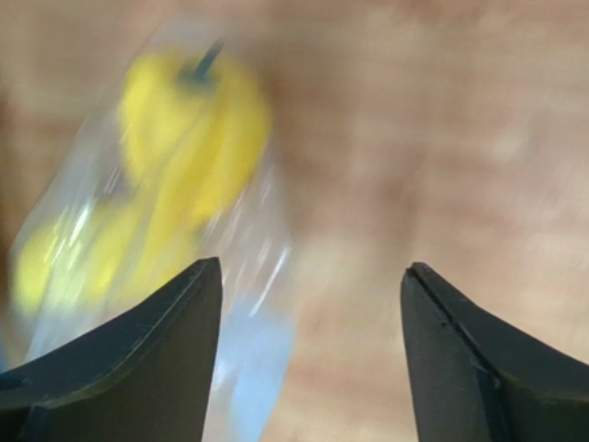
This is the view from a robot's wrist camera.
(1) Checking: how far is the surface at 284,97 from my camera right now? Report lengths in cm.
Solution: 32.9 cm
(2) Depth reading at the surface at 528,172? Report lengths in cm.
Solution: 30.3 cm
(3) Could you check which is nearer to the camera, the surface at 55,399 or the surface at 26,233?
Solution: the surface at 55,399
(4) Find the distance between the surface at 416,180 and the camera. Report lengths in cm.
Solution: 32.1 cm
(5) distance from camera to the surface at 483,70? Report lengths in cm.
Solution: 29.5 cm
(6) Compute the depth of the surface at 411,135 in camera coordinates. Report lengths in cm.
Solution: 31.5 cm
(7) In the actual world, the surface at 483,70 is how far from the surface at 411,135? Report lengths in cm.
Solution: 5.1 cm
